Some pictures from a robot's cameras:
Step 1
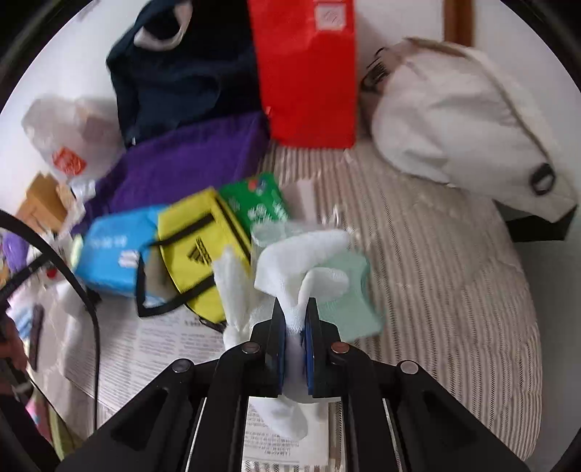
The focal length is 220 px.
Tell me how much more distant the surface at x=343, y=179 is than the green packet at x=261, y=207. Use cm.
around 5.0 centimeters

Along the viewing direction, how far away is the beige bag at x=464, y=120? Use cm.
around 13.7 centimeters

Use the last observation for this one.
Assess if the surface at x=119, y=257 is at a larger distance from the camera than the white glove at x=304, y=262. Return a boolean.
true

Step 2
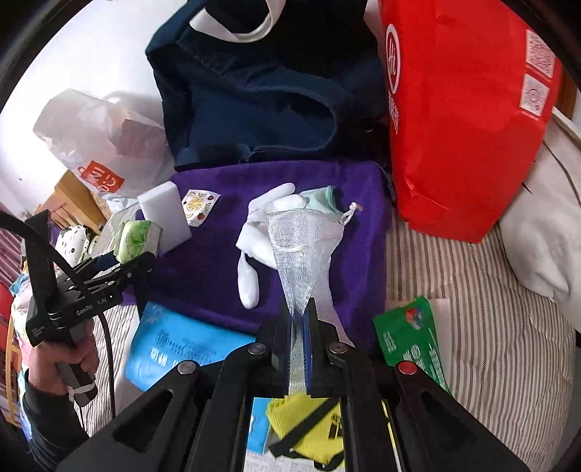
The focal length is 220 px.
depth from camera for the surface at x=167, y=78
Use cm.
around 25.3 centimeters

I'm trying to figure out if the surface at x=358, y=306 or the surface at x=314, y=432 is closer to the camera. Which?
the surface at x=314, y=432

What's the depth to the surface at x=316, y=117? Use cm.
around 25.4 centimeters

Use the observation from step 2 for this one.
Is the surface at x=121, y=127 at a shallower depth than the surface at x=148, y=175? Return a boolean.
true

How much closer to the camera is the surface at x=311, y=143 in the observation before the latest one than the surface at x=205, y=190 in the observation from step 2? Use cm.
4.7 centimeters

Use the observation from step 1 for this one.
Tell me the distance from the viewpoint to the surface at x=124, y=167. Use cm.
around 34.7 centimeters

